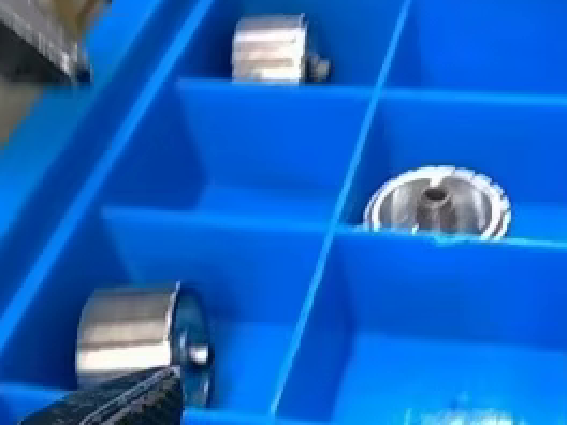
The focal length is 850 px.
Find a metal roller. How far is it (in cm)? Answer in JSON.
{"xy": [136, 327], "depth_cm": 17.3}
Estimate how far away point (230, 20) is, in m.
0.24
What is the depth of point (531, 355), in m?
0.19
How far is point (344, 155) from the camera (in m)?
0.22
